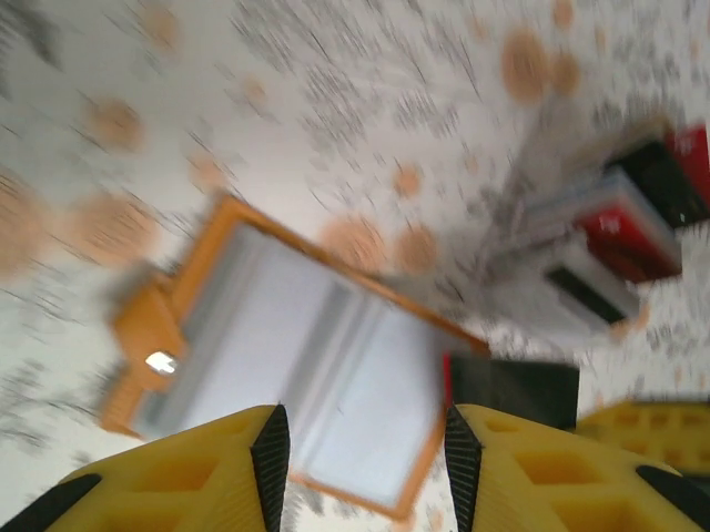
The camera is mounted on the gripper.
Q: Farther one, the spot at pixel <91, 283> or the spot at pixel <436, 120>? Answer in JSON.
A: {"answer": "spot at pixel <436, 120>"}
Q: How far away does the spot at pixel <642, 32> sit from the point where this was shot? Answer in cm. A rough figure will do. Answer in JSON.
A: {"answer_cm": 34}
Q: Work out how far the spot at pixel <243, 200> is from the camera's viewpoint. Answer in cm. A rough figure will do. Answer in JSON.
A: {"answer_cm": 19}
